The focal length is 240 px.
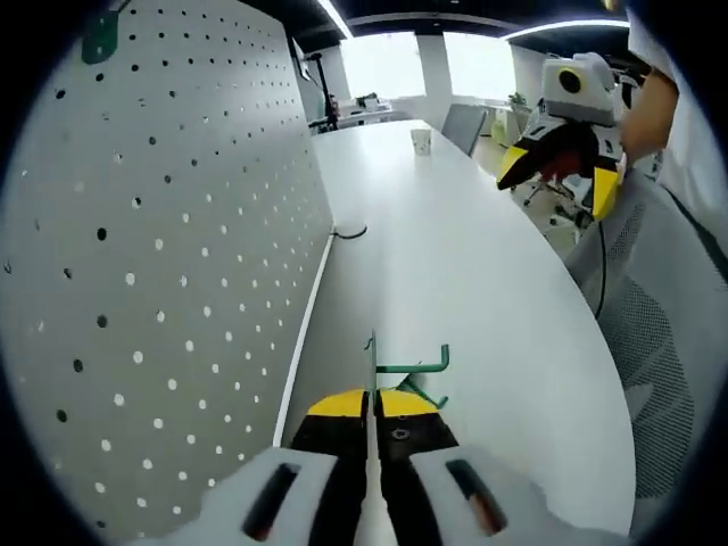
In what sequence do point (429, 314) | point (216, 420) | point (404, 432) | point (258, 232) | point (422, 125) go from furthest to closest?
point (422, 125)
point (429, 314)
point (258, 232)
point (216, 420)
point (404, 432)

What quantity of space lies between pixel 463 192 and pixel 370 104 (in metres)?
3.469

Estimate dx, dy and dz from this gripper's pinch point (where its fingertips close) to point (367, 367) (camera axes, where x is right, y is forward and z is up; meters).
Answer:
(0.003, 0.094, -0.035)

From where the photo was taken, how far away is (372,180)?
57.3 cm

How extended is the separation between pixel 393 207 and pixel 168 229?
0.398 meters

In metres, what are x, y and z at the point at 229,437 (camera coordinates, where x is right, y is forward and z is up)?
(-0.093, 0.115, -0.107)

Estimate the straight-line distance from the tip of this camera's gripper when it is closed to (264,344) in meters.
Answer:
0.101

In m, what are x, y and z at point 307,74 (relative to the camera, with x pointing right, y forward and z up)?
(-0.489, 1.401, 1.667)

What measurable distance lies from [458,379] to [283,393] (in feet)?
0.533

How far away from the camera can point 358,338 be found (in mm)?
246

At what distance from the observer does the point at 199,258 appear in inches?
4.68

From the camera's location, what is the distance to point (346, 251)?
0.363 metres

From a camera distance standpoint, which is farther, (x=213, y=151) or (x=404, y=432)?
(x=213, y=151)

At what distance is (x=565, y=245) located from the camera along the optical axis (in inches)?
52.16

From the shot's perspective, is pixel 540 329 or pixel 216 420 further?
pixel 540 329

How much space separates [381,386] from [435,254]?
0.196m

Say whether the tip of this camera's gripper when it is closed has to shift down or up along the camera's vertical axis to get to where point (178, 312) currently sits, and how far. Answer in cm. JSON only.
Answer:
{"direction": "up", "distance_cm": 3.2}

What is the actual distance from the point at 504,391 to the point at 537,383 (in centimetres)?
3.6

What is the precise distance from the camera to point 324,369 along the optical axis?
0.737 feet

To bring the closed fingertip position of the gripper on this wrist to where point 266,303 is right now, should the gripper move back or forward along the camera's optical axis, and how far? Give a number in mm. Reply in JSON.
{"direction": "forward", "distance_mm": 70}

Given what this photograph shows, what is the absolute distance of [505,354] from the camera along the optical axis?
19.7 centimetres

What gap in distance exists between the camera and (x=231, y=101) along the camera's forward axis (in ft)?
0.429

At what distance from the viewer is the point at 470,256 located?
1.012ft

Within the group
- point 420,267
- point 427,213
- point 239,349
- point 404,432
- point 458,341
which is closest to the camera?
point 404,432

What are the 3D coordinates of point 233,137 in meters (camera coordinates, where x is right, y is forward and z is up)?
(-0.104, 0.143, 0.110)

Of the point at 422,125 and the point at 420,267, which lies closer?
the point at 420,267

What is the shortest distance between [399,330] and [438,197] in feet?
1.049
